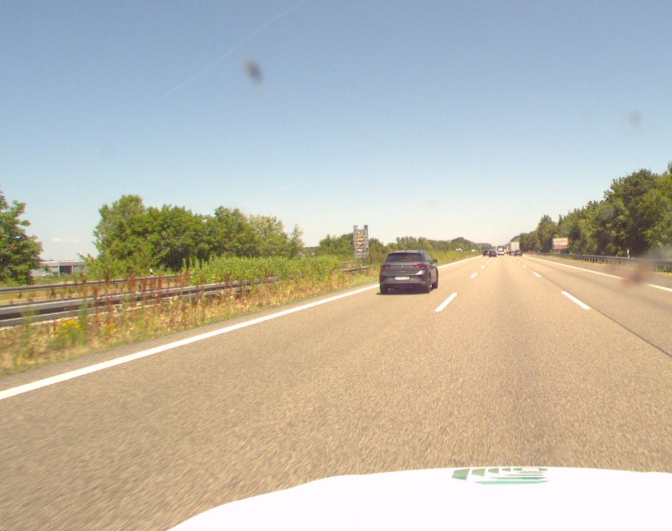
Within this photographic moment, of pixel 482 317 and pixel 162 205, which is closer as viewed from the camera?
pixel 482 317

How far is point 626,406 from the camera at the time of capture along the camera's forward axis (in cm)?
509

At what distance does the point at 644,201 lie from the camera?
47293mm

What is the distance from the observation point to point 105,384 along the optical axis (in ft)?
26.4

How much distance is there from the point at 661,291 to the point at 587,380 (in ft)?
45.5

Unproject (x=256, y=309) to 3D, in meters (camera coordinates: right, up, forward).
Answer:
(-1.90, -1.17, 17.10)

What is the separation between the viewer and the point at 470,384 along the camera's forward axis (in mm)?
6542

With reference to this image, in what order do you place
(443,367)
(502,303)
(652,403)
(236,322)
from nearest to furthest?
(652,403), (443,367), (236,322), (502,303)

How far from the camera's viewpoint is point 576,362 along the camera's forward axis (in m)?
7.18

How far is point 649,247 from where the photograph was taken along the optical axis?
49377 millimetres

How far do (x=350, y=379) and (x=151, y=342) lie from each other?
5.50 m

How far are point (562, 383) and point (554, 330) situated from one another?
4.43 m

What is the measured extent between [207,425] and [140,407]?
1.10m

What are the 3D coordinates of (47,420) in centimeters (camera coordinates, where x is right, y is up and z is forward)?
(-253, -141, 646)

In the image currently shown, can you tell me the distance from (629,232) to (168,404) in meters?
55.1

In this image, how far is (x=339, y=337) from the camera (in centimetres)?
1090

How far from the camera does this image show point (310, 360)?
8.68m

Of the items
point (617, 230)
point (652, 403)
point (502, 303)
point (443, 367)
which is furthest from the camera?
point (617, 230)

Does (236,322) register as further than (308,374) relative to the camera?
Yes

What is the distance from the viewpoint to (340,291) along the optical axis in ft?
77.9

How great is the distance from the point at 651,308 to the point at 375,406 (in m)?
9.91

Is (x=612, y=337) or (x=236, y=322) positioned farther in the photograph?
(x=236, y=322)

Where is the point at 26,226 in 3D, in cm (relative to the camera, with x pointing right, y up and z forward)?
(-1951, 265, 4618)
